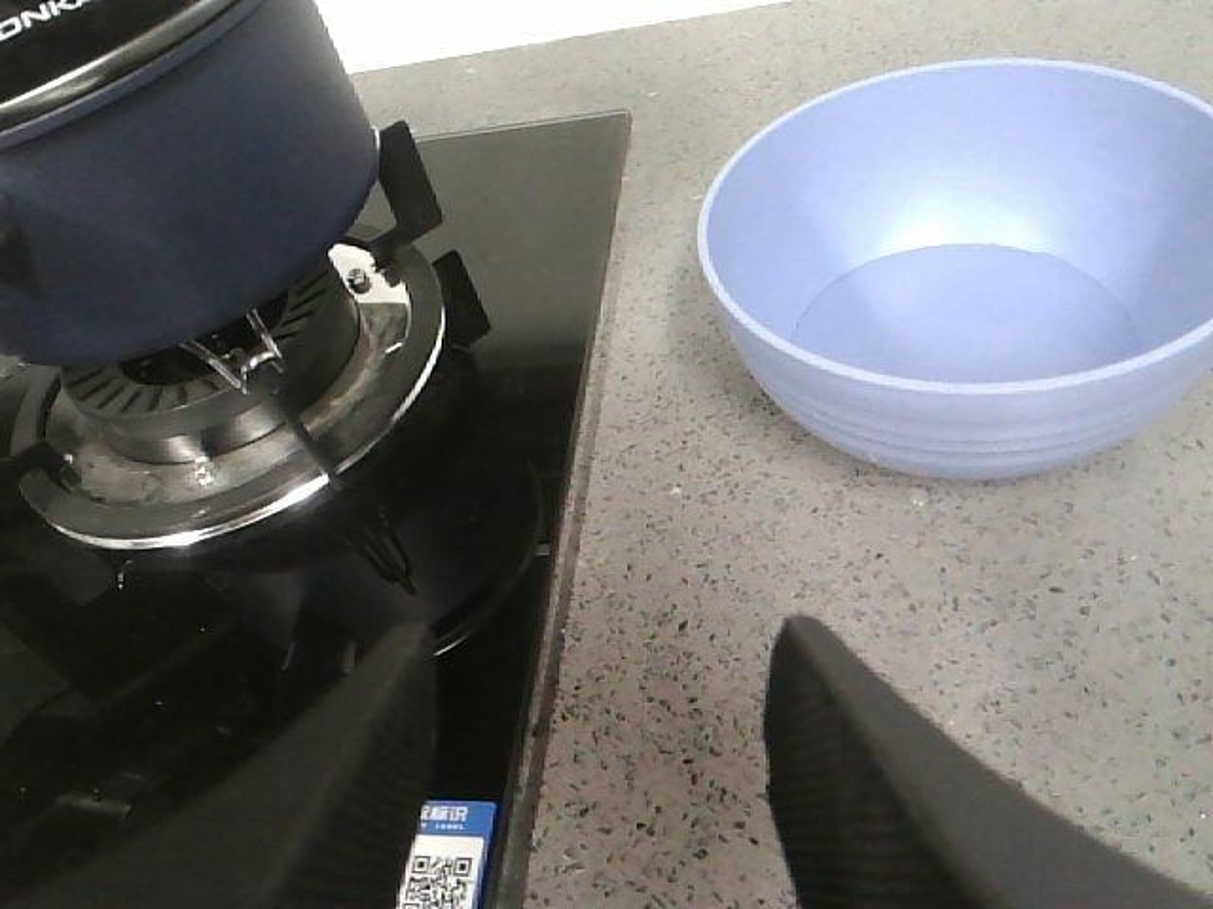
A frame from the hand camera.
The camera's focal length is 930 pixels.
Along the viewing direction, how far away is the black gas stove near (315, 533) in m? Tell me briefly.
Depth: 0.321 metres.
